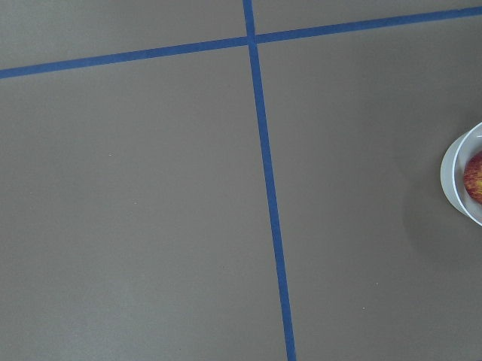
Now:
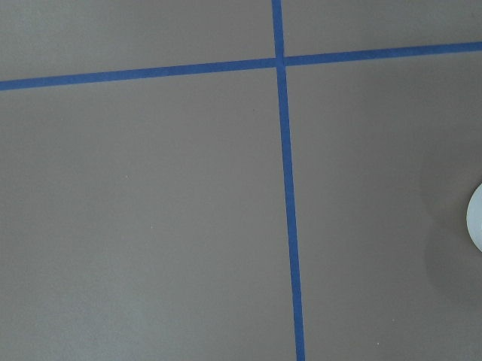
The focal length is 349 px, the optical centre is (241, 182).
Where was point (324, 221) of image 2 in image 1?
[303, 189]
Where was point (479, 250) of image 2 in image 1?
[456, 210]
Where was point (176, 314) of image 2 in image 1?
[164, 289]
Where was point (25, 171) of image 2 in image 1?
[13, 155]
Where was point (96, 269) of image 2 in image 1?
[84, 248]
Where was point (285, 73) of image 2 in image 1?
[256, 49]
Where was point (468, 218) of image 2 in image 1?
[441, 178]
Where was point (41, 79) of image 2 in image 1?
[27, 68]
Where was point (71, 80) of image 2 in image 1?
[56, 67]
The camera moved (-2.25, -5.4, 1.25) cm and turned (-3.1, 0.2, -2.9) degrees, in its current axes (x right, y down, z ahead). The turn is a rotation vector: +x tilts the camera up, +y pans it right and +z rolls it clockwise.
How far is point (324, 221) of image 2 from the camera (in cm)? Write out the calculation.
Same point in image 1: (303, 189)
Lens distortion: small
With the camera's turn undone = (303, 189) rotated by (3.1, -0.2, 2.9) degrees = (302, 173)
Parallax in y = 173 - 221 = -48 px
Pixels from centre = 173 - 182 = -9 px
Depth = (focal length * move down - pixels from centre * move ahead) / parallax = (349 * (-5.4) - (-9) * 1.25) / (-48) = (-1884.6 - (-11.25)) / (-48) = -1873.35 / (-48) = 39.0 cm
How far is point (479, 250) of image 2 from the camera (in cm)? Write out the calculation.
Same point in image 1: (456, 210)
Lens distortion: small
With the camera's turn undone = (456, 210) rotated by (3.1, -0.2, 2.9) degrees = (452, 202)
Parallax in y = 202 - 250 = -48 px
Pixels from centre = 202 - 182 = 20 px
Depth = (focal length * move down - pixels from centre * move ahead) / parallax = (349 * (-5.4) - 20 * 1.25) / (-48) = (-1884.6 - 25) / (-48) = -1909.6 / (-48) = 39.8 cm
